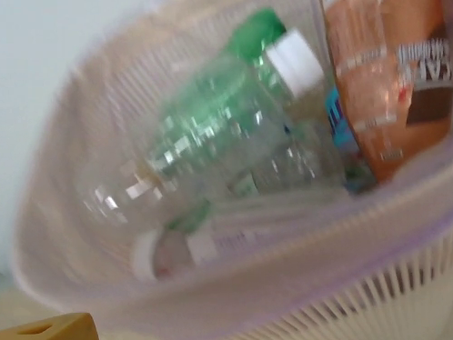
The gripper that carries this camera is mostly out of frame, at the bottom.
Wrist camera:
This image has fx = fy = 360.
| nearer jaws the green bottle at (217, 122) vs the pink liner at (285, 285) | the pink liner |
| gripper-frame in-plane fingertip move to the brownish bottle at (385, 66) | 53 millimetres right / 53 millimetres up |
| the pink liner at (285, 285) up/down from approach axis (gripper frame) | 26 millimetres down |
